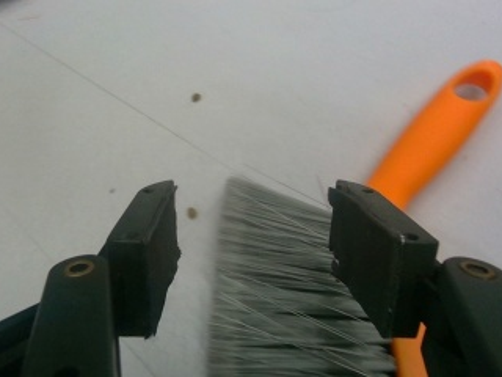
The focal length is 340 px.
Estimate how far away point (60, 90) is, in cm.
23.2
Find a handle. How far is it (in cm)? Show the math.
Pixel: (433, 137)
Edge pixels: (420, 113), (459, 146)
Size in pixels = √((459 - 420)² + (146 - 113)²) = 51 px
Physical size ≈ 2.4 cm
Distance from the camera = focal length · physical size / size in pixels = 340 · 2.4 / 51 = 16.0 cm
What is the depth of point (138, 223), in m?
0.078
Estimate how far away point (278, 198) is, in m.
0.167
